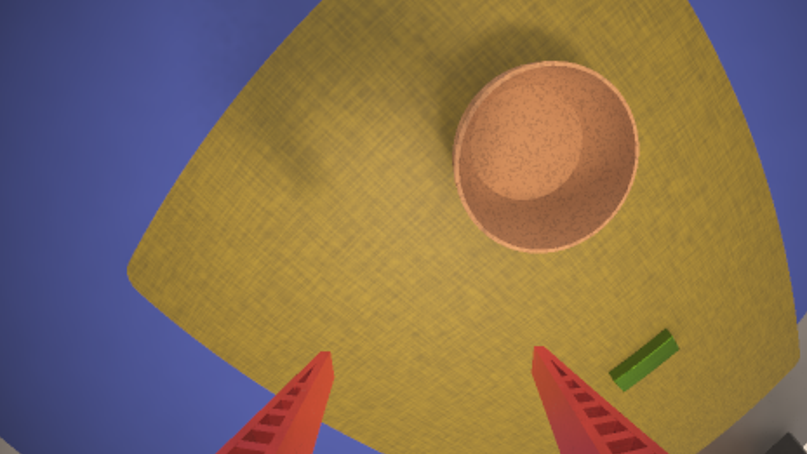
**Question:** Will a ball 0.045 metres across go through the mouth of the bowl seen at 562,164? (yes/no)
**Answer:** yes

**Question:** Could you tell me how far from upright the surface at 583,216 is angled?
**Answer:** 10°

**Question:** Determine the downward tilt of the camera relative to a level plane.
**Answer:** 65°

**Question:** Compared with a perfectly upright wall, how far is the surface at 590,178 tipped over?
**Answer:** 26°

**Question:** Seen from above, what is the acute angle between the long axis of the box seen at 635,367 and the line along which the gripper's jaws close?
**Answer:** 40°

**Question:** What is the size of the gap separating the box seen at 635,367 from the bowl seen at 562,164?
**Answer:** 0.155 metres

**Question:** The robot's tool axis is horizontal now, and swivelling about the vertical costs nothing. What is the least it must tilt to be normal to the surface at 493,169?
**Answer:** 90°

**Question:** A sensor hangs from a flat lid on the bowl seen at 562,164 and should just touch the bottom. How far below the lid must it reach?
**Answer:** 0.035 metres

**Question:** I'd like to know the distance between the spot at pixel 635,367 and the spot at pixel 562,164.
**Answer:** 0.181 metres

